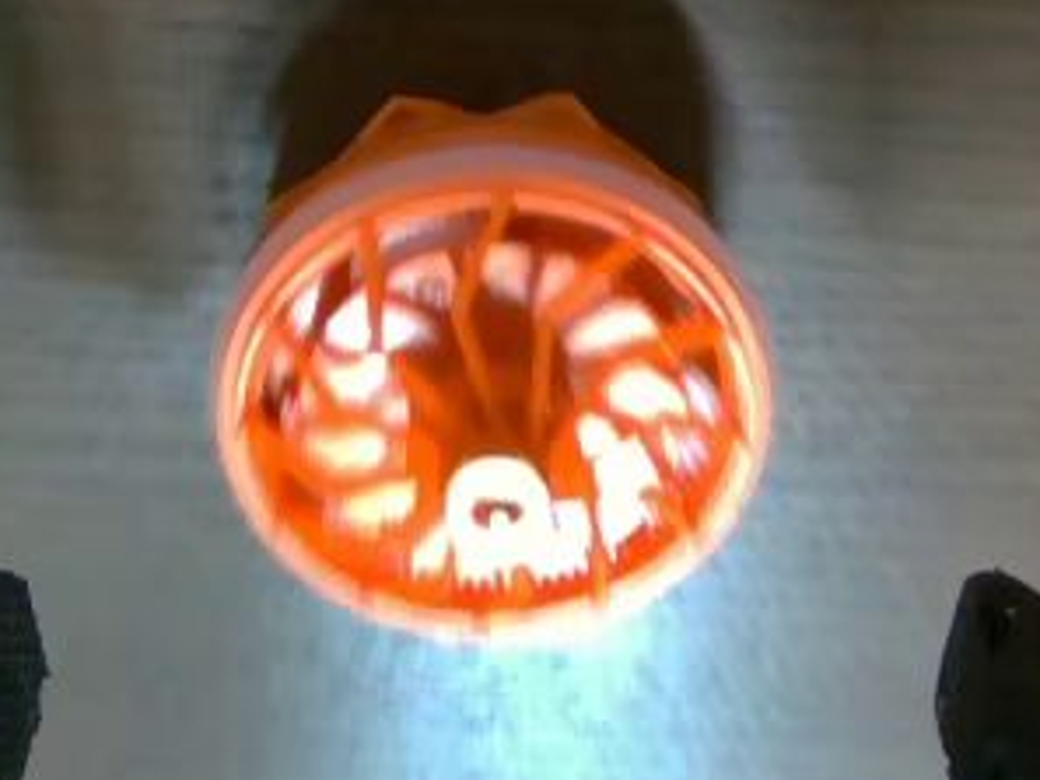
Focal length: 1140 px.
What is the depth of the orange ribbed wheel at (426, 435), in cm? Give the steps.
Physical size ≈ 5.1 cm
Edge pixels: (281, 559), (694, 207)
Size in the image = √((694 - 281)² + (559 - 207)²) = 543 px
Distance = focal length · physical size / size in the image = 1140 · 5.1 / 543 = 10.7 cm
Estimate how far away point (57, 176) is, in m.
0.118
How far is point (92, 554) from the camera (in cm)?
13.9
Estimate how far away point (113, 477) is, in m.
0.134
